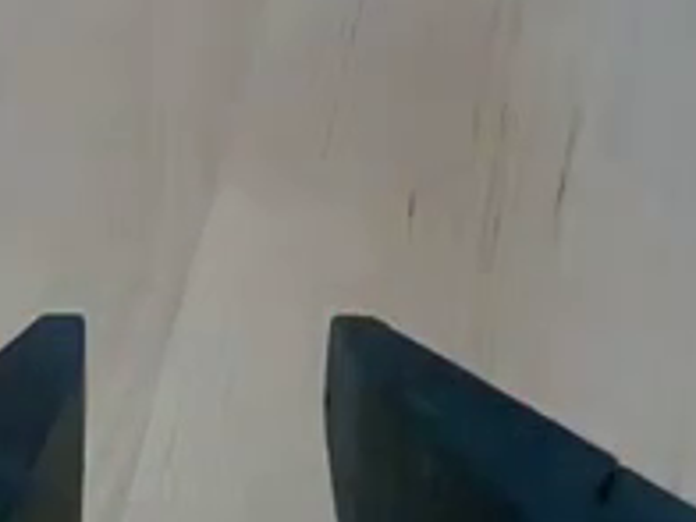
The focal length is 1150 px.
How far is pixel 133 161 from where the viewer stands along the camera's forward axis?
206 mm

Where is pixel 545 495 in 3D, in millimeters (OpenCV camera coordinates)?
(12, 15, 79)

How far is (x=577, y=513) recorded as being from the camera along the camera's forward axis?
7.7cm

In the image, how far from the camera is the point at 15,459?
0.08m

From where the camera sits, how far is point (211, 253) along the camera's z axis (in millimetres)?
197

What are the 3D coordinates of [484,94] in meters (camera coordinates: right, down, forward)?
(0.023, -0.030, 0.212)

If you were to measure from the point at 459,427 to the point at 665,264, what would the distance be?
4.55 inches

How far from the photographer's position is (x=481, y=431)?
8.9 cm

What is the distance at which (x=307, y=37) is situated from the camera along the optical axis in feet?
0.72

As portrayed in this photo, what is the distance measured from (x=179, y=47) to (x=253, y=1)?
18mm

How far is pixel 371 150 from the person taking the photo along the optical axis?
20.7 centimetres

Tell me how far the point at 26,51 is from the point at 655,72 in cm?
11.4

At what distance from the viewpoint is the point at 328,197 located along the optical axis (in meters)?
0.20

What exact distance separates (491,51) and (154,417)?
0.09 meters

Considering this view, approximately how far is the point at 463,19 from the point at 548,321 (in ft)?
0.20

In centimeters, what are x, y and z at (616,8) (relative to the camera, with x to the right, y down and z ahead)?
(4.7, -4.6, 22.1)

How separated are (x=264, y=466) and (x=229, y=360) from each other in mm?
19

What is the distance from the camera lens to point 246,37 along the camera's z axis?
0.22 metres
